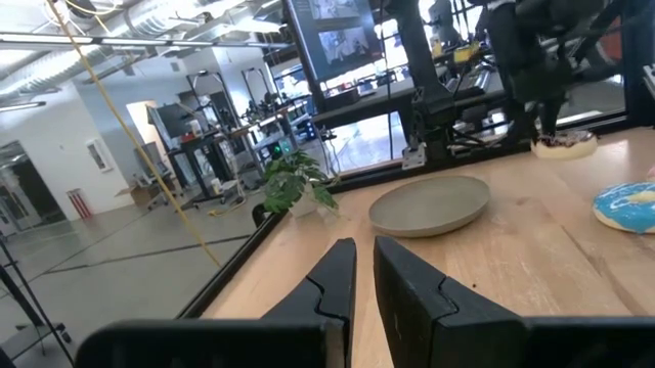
gap fingertips the blue-iced donut: 40.4 centimeters
